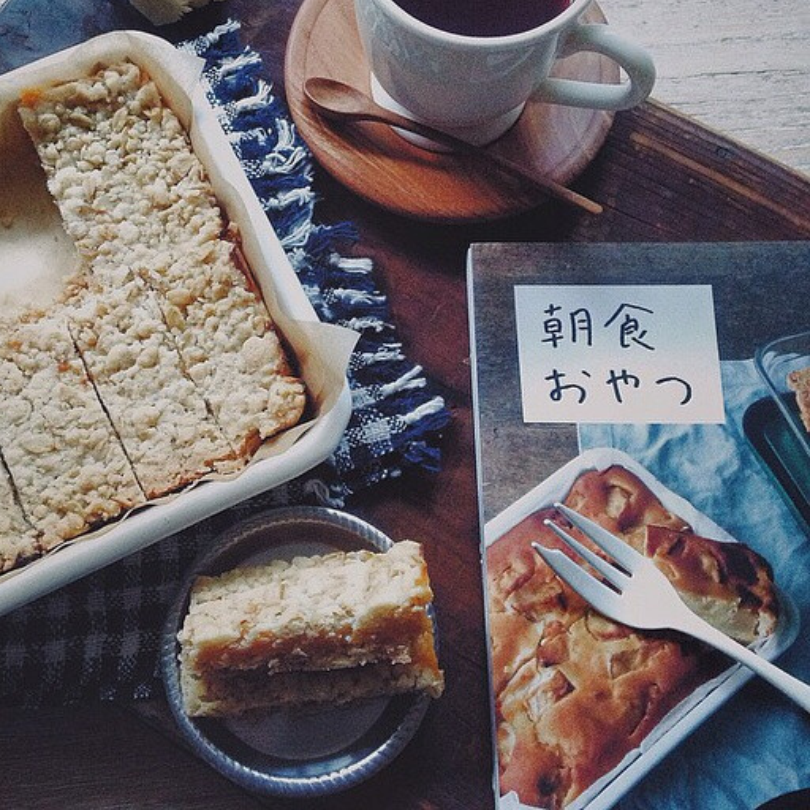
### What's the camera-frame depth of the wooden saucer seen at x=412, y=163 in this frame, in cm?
76.6

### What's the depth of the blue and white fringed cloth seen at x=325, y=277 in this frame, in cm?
76.4

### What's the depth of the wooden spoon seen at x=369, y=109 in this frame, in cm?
75.8

